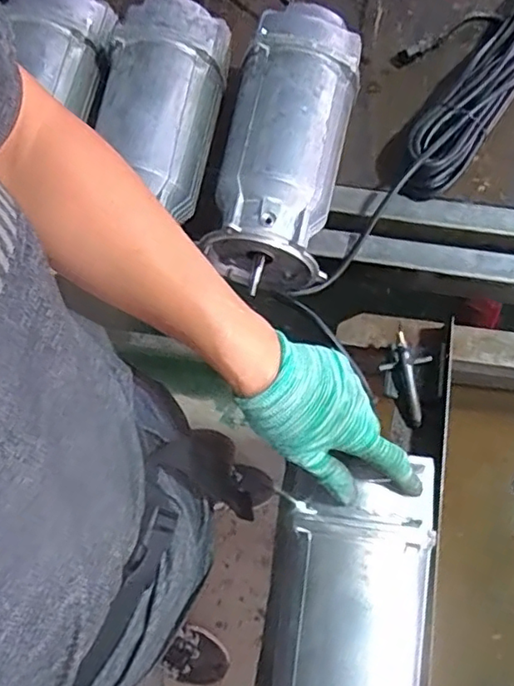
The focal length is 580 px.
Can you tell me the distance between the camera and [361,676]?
437 mm

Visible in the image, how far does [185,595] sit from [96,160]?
0.334 meters

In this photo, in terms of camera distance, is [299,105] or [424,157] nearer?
[299,105]

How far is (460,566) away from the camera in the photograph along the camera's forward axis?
0.754 m

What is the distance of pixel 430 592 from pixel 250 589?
36.47 inches

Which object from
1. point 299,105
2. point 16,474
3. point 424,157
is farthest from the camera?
point 424,157

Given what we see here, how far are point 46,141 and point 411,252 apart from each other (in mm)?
425

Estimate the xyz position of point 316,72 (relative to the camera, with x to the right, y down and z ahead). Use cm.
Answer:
(6.3, -28.2, 62.6)

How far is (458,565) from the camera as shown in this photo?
755 millimetres

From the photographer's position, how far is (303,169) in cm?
60.7

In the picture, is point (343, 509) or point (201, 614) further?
point (201, 614)

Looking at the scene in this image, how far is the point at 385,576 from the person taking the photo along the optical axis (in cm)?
45.5

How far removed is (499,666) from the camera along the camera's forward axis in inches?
27.66

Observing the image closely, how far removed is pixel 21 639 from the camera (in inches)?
11.34

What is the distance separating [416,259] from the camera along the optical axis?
0.679 m

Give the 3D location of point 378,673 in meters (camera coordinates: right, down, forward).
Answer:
(0.094, 0.258, 0.439)

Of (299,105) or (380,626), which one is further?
(299,105)

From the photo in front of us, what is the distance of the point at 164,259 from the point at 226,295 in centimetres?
5.3

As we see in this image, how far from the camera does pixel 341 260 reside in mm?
690

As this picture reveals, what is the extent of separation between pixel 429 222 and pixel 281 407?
0.377 meters

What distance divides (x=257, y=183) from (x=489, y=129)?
31.1 cm

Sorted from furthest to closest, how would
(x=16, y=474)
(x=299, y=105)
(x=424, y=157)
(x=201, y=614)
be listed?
(x=201, y=614) > (x=424, y=157) > (x=299, y=105) > (x=16, y=474)

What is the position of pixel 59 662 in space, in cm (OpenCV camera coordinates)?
(-11.5, 18.6, 33.5)
